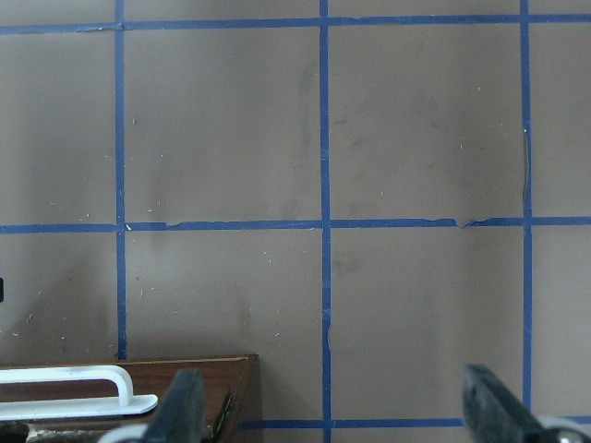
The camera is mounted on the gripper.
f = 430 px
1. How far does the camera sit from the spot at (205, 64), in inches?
about 20 inches
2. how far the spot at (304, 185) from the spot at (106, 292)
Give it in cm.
about 27 centimetres
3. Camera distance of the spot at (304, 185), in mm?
about 508 millimetres
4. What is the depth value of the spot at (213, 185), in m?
about 0.51 metres
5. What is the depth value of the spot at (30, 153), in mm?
about 510 millimetres
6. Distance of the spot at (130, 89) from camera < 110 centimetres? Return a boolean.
true
